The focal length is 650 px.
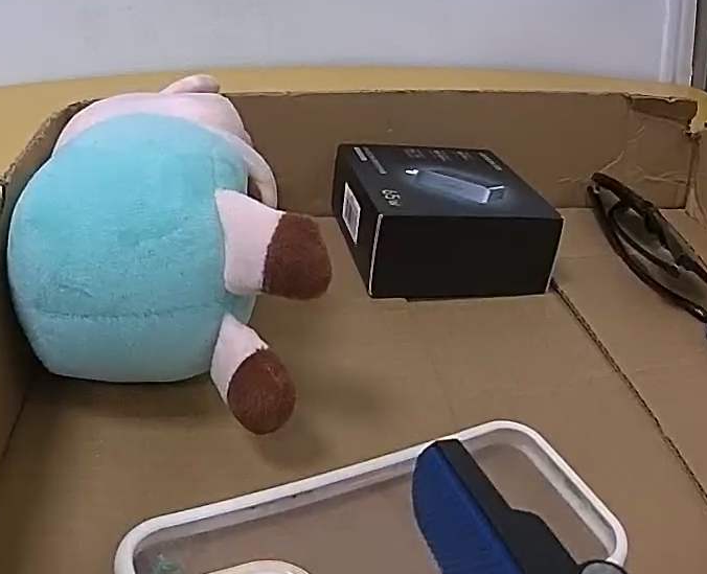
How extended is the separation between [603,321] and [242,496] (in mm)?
201

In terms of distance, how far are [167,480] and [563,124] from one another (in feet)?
1.078

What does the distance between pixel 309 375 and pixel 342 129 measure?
0.552ft

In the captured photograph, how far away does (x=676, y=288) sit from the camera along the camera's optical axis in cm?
33.2

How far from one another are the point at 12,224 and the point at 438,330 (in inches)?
7.37

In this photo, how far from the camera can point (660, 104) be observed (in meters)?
0.410

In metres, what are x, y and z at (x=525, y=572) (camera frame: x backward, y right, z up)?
(-0.081, 0.026, -0.038)

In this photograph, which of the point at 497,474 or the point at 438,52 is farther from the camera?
the point at 438,52

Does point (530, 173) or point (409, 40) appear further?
point (409, 40)

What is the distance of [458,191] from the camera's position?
322mm

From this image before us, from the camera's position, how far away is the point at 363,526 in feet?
0.643

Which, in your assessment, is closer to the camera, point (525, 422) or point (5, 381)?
point (5, 381)

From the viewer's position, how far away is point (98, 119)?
24.6cm

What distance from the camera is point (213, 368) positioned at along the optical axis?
21.2 centimetres

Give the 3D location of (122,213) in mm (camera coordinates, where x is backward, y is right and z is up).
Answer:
(-193, -72, 23)

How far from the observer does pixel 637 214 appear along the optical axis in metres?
0.379

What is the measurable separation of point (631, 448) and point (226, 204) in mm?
180

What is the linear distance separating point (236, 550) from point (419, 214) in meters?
0.170

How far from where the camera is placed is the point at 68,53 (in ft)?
2.468

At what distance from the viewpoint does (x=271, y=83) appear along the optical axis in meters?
0.734

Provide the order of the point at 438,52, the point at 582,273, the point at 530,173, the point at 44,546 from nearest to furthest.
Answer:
the point at 44,546, the point at 582,273, the point at 530,173, the point at 438,52

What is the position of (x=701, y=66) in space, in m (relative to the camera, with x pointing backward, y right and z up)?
(-0.940, 0.615, 0.349)

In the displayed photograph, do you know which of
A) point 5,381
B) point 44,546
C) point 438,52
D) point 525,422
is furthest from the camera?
point 438,52
